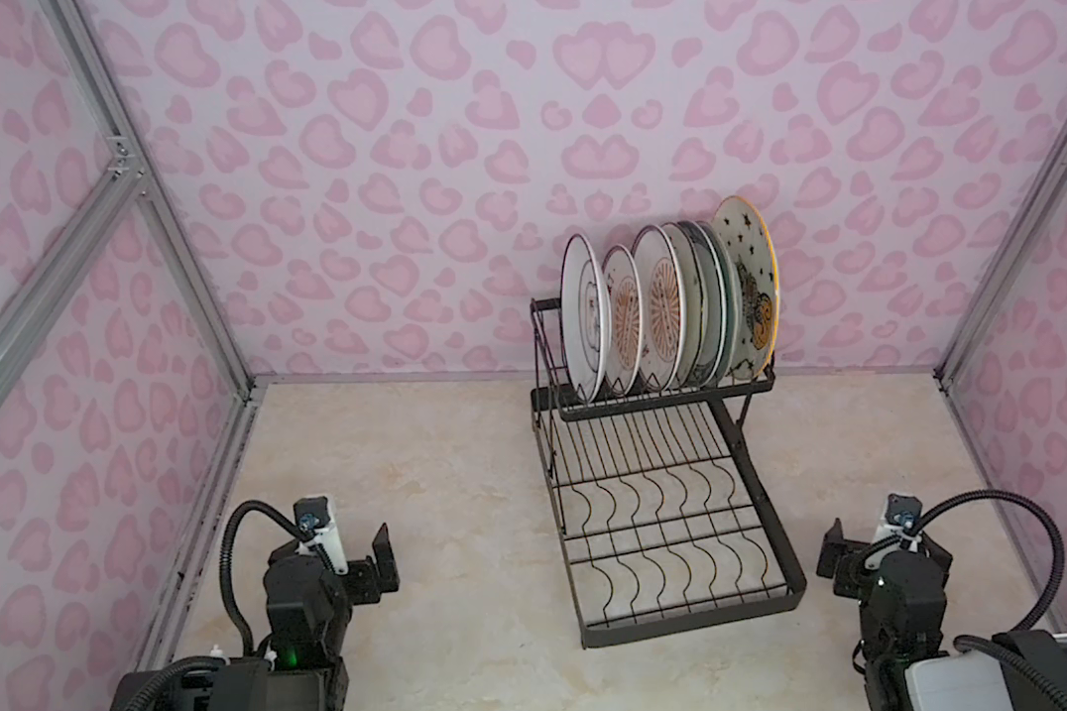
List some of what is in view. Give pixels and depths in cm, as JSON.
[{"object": "cream plum blossom plate", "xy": [689, 362], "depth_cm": 83.7}, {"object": "white star cat plate", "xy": [760, 313], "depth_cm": 86.8}, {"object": "mint green flower plate", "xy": [716, 357], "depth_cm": 84.1}, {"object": "white plate dark green rim", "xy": [713, 356], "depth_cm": 84.1}, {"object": "black wire dish rack", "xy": [670, 519], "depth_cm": 102.7}]
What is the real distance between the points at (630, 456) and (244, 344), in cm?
65.8
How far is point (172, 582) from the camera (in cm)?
105.1
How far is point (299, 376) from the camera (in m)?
1.27
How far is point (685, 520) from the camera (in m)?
1.02
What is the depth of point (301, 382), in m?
1.24
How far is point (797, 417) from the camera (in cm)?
118.1
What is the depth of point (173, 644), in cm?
96.3
